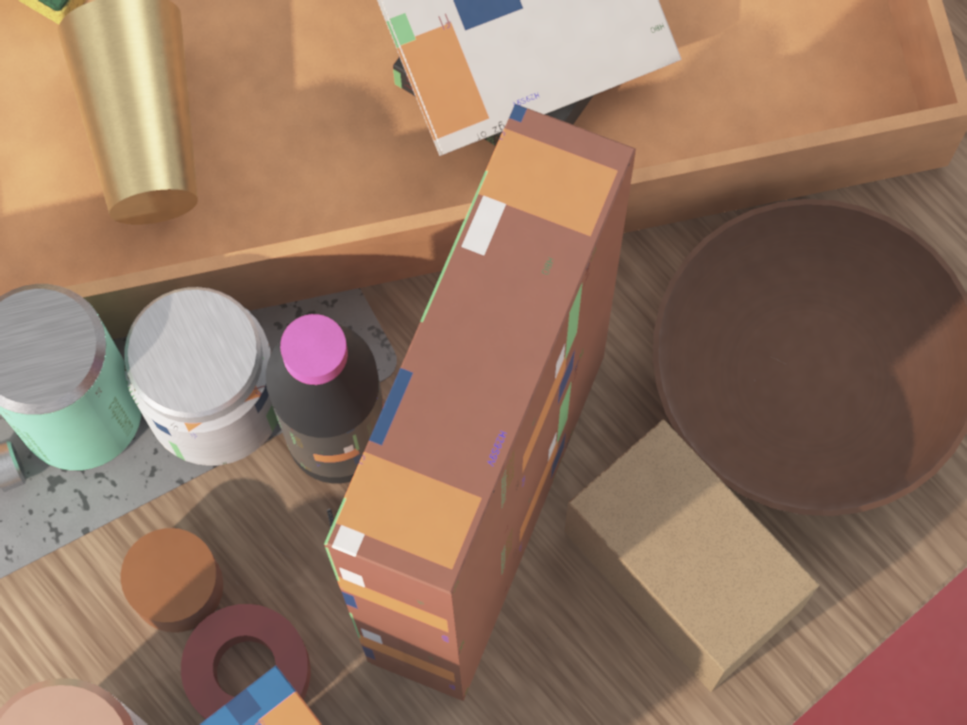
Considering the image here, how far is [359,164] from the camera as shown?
48.68 inches

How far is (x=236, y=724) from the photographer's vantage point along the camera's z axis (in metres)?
0.995

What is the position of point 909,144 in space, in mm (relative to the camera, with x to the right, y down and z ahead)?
(225, -115, 1190)

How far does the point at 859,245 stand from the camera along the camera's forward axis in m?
1.201

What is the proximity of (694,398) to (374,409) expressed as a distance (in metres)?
0.184

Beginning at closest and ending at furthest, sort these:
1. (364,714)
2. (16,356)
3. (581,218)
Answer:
(581,218)
(16,356)
(364,714)

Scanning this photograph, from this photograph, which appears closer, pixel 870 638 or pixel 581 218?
pixel 581 218

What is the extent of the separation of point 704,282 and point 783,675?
0.210m

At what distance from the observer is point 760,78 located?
124.9 centimetres

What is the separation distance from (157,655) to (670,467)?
11.16 inches

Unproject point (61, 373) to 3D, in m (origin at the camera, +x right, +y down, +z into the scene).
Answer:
(-0.202, 0.005, 1.080)

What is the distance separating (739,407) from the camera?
3.925ft

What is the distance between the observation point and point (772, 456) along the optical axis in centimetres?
118.7

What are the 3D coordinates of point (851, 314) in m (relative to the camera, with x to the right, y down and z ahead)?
(0.197, -0.026, 1.210)

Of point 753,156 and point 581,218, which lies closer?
point 581,218

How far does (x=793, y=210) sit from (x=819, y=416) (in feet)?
0.361

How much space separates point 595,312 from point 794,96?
10.67 inches

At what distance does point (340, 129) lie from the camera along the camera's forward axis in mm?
1242

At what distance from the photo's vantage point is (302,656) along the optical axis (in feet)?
3.760

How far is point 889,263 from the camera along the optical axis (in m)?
1.199

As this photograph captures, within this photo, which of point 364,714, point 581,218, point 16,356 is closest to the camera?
point 581,218

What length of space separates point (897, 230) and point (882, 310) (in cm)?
4.8
